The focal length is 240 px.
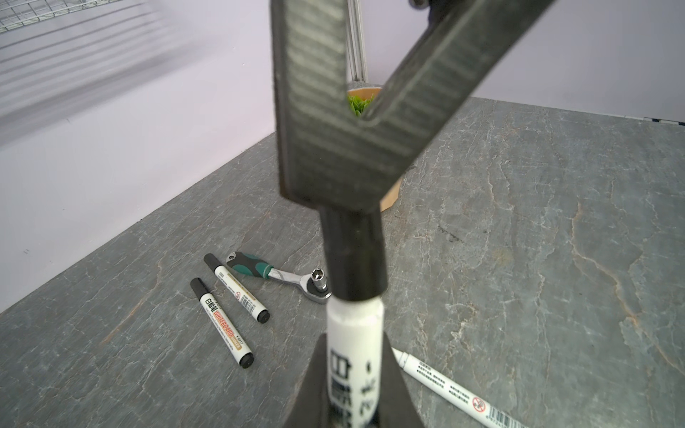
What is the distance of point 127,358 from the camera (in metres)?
0.266

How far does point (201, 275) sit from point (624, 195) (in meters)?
0.542

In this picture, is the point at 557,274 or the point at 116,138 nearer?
the point at 557,274

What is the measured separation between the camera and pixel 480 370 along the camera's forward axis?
0.203 m

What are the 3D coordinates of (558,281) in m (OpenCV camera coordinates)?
(0.211, 0.066, 0.239)

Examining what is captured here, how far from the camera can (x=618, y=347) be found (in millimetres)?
197

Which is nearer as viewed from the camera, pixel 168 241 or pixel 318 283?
pixel 318 283

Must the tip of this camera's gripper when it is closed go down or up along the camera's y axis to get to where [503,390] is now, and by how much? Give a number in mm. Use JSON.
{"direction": "down", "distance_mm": 84}

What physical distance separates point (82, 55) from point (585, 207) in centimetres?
70.7

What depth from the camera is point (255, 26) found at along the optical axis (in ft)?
1.668

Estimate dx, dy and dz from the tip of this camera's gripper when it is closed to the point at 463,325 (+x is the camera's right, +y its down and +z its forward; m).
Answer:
(0.111, 0.052, 0.133)

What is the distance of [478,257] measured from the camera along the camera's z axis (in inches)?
10.70

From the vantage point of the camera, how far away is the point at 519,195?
319 millimetres

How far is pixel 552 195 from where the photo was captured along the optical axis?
0.309 m

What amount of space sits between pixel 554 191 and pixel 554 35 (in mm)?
294

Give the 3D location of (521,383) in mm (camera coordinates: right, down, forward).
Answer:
(141, 131, 193)

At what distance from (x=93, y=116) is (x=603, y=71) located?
0.833 metres

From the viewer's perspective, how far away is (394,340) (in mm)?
231

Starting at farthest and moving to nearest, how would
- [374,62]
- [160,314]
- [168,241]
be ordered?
[374,62] > [168,241] > [160,314]

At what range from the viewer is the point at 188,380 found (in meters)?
0.240

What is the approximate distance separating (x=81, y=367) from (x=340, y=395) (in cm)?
38.2

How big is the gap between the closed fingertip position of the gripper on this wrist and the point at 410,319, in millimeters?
167

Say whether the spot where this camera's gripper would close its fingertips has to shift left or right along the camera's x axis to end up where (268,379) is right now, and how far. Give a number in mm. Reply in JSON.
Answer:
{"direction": "left", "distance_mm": 73}

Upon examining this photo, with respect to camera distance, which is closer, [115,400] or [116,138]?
[115,400]

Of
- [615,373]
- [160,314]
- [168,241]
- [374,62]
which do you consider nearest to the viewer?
[615,373]

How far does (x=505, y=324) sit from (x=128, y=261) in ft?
1.654

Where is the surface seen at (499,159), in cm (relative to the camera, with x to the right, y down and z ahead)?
(23.8, -7.3, 37.2)
